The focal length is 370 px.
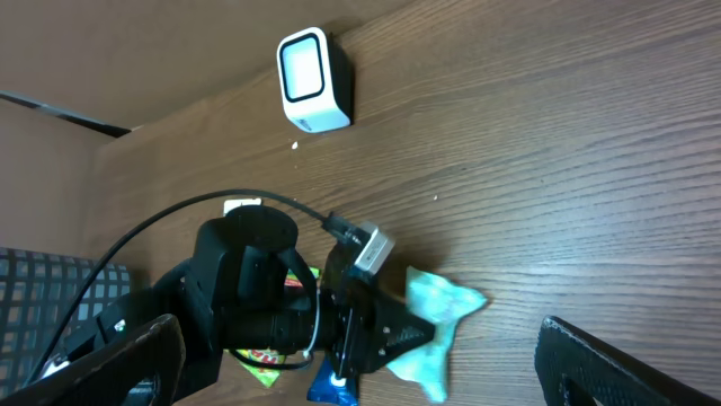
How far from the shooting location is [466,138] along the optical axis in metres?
0.437

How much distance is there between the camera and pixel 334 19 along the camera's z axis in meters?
0.564

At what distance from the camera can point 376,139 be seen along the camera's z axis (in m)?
0.508

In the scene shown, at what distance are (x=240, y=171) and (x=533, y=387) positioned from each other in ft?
1.778

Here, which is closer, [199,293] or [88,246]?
[199,293]

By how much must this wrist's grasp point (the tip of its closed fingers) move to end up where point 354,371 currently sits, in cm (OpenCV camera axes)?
(-0.2, 11.4, 22.3)

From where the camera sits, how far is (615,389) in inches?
2.59

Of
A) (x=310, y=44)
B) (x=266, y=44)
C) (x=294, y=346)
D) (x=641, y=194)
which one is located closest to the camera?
(x=294, y=346)

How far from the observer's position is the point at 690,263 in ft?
1.009

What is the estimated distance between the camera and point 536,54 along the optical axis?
41.1 centimetres

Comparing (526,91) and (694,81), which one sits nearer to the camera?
(694,81)

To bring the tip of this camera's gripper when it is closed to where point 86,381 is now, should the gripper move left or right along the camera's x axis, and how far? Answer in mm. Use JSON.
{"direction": "left", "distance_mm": 47}

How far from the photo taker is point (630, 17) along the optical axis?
0.367m

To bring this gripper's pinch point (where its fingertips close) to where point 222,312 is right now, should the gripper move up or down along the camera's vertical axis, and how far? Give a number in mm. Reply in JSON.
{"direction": "down", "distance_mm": 47}

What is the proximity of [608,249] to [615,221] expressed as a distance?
0.090 feet

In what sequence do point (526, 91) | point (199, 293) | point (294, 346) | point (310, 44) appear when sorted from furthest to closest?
point (310, 44), point (526, 91), point (294, 346), point (199, 293)

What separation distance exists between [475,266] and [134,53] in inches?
27.10

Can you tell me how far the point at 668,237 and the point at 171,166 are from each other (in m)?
0.832

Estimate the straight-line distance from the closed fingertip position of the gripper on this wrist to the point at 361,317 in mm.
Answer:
249

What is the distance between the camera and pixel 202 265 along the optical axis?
260mm

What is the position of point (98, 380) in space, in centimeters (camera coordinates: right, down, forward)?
(-4.7, 3.3, 6.6)

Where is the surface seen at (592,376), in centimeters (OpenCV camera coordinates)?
(4.7, 3.5, 7.2)

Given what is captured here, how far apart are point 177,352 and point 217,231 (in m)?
0.174

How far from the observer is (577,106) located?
0.378 meters

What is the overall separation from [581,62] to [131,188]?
927 millimetres

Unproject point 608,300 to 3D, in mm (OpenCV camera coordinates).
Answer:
(232, 91, 333)

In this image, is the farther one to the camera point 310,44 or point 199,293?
point 310,44
